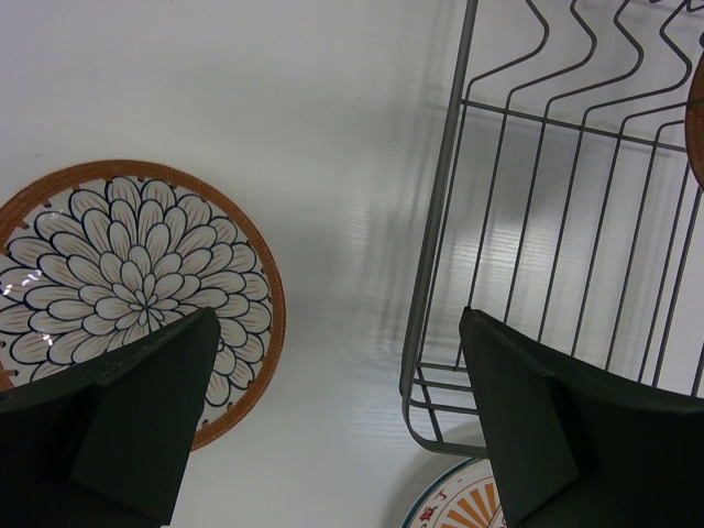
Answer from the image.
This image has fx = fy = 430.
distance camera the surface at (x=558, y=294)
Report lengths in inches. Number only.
13.7

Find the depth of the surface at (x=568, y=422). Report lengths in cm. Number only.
7.3

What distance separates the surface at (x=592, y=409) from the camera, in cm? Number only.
6.6

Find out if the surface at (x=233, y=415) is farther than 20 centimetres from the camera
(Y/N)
Y

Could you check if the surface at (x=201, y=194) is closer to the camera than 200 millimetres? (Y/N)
N

